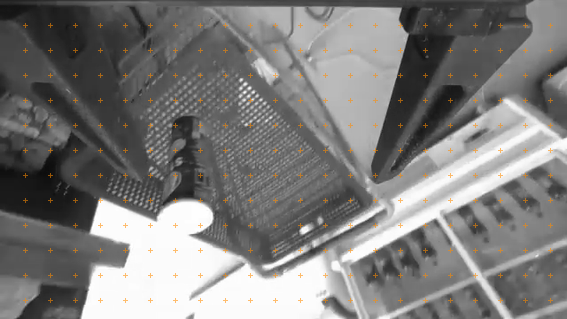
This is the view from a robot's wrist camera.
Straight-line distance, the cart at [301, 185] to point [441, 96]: 25 inches.
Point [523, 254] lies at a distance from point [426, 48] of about 67 inches.
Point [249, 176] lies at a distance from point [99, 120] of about 22 inches.
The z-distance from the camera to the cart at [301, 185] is 28 inches.
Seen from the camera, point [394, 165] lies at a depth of 5 inches.
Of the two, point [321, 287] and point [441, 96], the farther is point [321, 287].
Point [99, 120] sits 4 inches from the camera.
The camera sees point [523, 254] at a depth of 52 inches.
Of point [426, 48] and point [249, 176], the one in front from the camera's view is point [426, 48].
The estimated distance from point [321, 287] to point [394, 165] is 69 inches.
